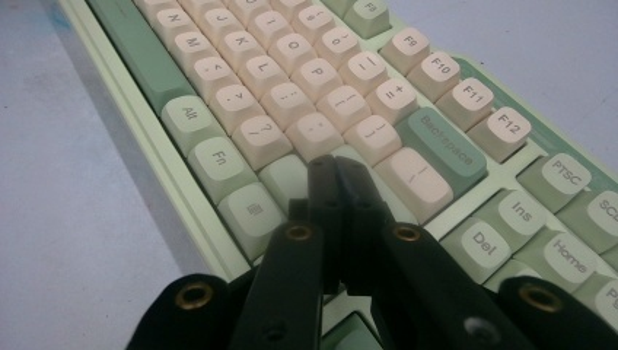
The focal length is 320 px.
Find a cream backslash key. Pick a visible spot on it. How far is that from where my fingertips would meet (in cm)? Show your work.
Where the fingertips would meet: at (333, 193), depth ≈ 11.2 cm
Cream backslash key: at (414, 183), depth ≈ 11.4 cm
Ahead = object depth − fingertip depth = 11.4 − 11.2 = 0.2 cm
Right of the fingertips ≈ 2.9 cm
Down from the fingertips ≈ -0.4 cm
Total distance = √(ahead² + right² + down²) = √(0.2² + 2.9² + (-0.4)²) = 2.9 cm
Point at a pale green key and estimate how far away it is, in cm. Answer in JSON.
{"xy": [286, 178], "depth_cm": 11.1}
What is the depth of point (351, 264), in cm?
7.8
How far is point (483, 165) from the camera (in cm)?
11.8
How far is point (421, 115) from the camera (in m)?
0.13
